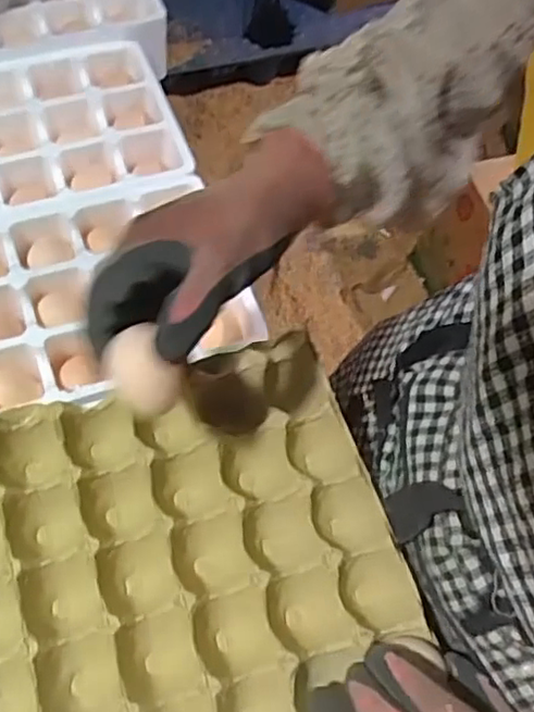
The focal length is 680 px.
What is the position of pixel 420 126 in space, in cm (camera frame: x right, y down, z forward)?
(7.9, -12.1, 38.7)

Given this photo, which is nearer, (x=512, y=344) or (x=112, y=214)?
(x=512, y=344)

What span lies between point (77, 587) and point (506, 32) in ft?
1.313

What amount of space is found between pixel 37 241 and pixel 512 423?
0.456 meters

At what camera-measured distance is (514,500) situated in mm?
276

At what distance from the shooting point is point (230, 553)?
43.8 centimetres

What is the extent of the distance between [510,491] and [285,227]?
17.1cm

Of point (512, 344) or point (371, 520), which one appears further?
point (371, 520)

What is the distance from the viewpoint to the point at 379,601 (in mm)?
438

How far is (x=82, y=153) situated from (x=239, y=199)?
0.347m

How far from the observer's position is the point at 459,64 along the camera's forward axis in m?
0.388

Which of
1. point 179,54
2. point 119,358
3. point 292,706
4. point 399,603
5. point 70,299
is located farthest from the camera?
point 179,54

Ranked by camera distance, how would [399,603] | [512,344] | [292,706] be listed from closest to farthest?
1. [512,344]
2. [292,706]
3. [399,603]

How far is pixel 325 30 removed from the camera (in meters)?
2.232

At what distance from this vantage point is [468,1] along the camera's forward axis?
378 mm

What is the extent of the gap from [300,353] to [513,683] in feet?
0.815

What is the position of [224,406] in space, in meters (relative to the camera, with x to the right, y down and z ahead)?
(-0.036, 0.041, 0.533)

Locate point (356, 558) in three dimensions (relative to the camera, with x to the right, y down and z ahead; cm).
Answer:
(5.6, 13.4, 44.5)

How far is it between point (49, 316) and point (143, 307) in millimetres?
248

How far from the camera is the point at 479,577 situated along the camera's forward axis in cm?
40.0

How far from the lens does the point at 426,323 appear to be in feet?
1.799

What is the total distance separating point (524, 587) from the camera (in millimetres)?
287

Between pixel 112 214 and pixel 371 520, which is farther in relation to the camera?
pixel 112 214
